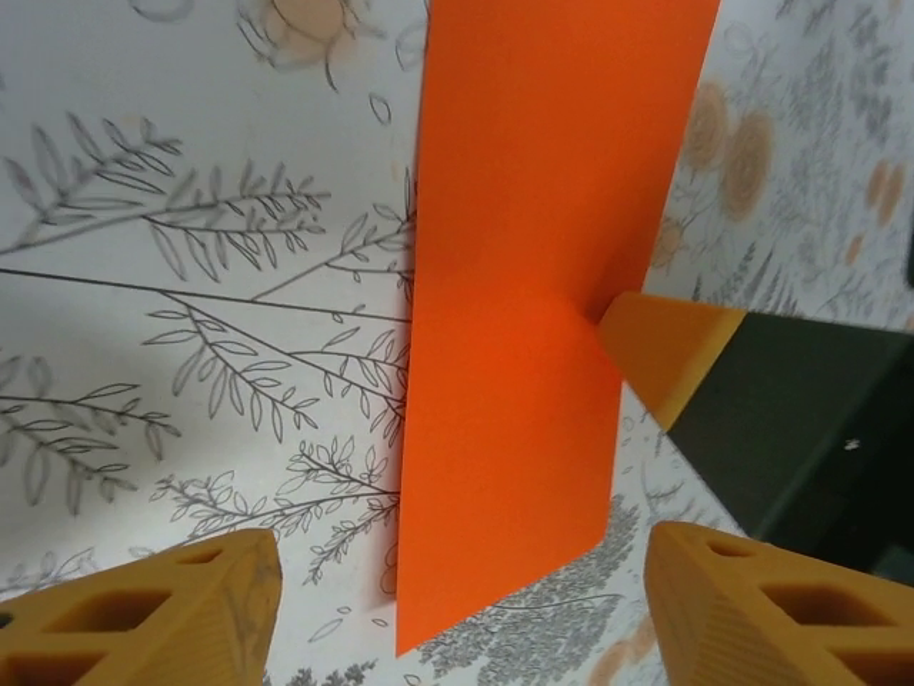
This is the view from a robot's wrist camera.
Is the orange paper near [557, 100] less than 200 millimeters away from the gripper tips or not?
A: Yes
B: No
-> A
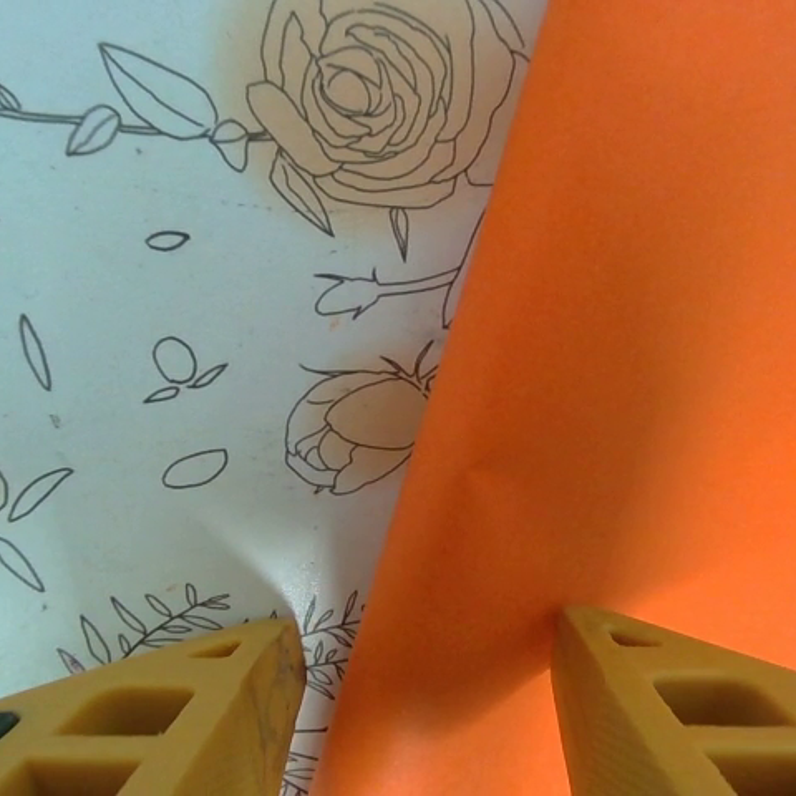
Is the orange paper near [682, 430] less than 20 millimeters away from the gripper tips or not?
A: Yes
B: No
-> B
